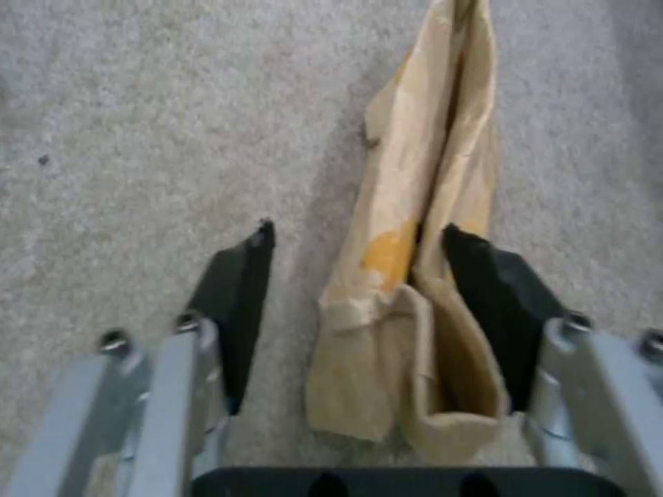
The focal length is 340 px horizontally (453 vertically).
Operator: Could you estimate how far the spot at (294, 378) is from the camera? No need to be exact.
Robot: 134 millimeters
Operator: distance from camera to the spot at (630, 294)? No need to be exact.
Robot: 204 millimeters
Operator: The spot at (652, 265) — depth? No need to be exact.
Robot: 219 millimeters
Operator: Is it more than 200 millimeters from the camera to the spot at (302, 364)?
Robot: no
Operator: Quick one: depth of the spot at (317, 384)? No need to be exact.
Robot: 121 millimeters
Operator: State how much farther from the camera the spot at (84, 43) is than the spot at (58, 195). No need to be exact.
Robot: 27 millimeters
